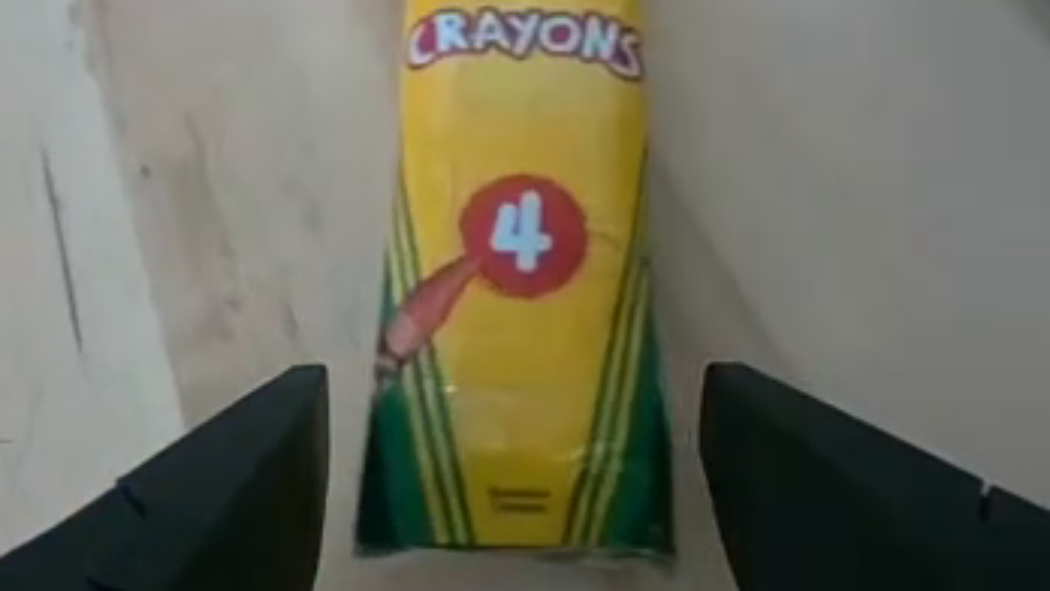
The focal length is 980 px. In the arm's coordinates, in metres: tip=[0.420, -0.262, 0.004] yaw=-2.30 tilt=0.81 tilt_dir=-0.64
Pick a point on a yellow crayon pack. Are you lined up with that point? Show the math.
Yellow crayon pack: pixel (520, 444)
Spot straight below the gripper: (520, 399)
Gap right in the picture ≈ 0.000 m
Gap up in the picture ≈ -0.007 m
Picture right, in the arm's axes = (cos(yaw), sin(yaw)) = (cos(-2.30), sin(-2.30)) = (-0.666, -0.746)
Picture up, in the arm's axes = (-sin(yaw), cos(yaw)) = (0.746, -0.666)
Move = gap right × picture right + gap up × picture up = 0.000 × (-0.666, -0.746) + (-0.007) × (0.746, -0.666) = (-0.005, 0.005) m
Goal = tip + move = (0.420, -0.262) + (-0.005, 0.005) = (0.415, -0.257) m
Distance to move = √((-0.005)² + 0.005²) = 0.007 m
Lined up (within 0.02 m)? 0.007 < 0.02, so yes
